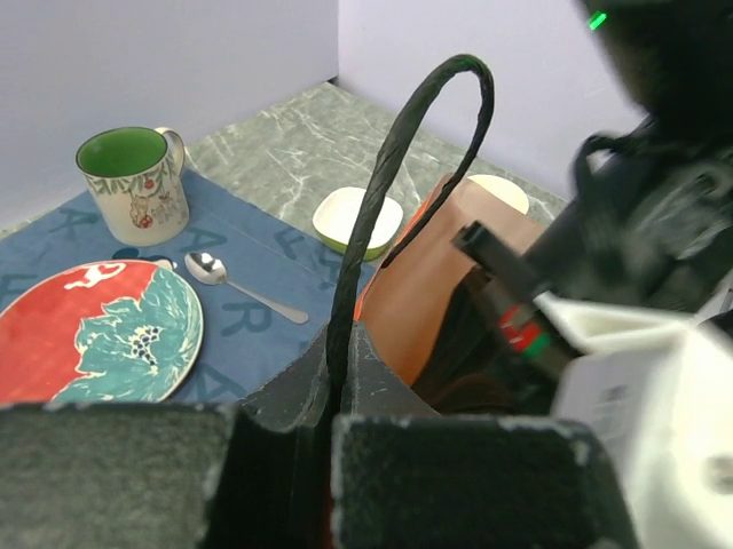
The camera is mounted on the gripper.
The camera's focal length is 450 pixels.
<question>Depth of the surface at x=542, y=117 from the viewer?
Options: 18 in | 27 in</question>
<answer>27 in</answer>
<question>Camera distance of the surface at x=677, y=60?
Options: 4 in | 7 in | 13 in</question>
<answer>4 in</answer>
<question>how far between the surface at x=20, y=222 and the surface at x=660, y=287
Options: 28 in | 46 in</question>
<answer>28 in</answer>
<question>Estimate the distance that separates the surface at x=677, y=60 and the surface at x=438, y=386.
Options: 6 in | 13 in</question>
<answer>6 in</answer>
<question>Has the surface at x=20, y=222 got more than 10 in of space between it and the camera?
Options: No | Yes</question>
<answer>Yes</answer>
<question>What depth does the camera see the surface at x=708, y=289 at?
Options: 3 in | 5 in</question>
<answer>5 in</answer>
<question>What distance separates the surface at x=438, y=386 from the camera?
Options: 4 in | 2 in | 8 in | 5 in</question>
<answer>8 in</answer>
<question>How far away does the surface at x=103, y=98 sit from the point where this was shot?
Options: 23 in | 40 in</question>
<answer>23 in</answer>
